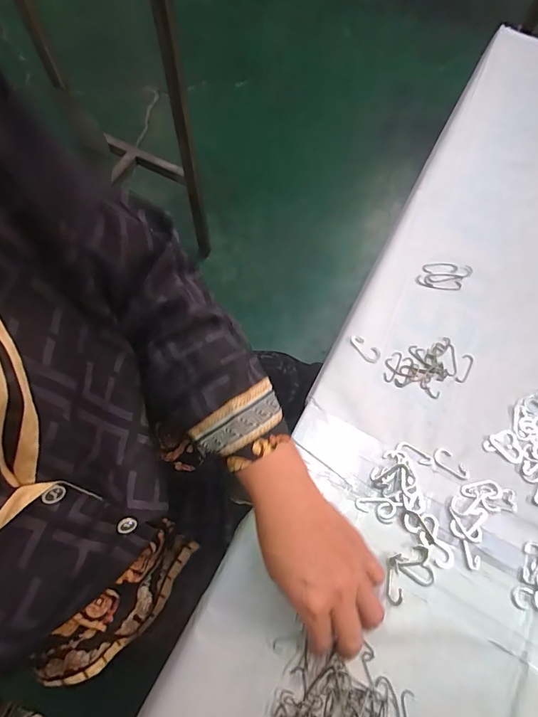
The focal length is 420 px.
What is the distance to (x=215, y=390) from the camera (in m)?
0.327

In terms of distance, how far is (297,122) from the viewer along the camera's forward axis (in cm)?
173.1

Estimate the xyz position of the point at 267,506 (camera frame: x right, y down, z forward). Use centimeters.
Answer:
(-0.1, 11.0, 31.1)

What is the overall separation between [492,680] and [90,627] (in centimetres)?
34.3

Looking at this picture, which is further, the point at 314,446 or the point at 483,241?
the point at 483,241

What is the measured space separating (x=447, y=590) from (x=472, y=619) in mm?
30

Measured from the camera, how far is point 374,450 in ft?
1.349

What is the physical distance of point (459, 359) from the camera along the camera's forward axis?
454 millimetres

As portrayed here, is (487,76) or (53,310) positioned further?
(487,76)

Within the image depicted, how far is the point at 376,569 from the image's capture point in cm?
32.5

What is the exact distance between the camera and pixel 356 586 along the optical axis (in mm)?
302

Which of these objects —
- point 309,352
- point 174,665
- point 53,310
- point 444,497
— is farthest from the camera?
point 309,352

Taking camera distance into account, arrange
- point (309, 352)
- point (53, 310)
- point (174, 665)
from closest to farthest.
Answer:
point (53, 310) → point (174, 665) → point (309, 352)

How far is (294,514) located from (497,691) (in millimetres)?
239

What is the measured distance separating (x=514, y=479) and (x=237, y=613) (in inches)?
11.41

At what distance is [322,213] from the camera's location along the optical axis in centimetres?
158.2

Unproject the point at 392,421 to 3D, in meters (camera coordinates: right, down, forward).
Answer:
(0.126, 0.064, 0.424)

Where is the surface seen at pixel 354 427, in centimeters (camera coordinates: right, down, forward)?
(8.6, 7.0, 42.0)

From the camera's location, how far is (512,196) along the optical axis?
556 millimetres

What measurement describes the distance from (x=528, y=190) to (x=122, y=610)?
0.688 meters

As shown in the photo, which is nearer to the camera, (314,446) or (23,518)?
(23,518)

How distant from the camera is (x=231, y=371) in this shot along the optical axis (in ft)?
1.089

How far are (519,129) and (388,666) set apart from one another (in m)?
0.682
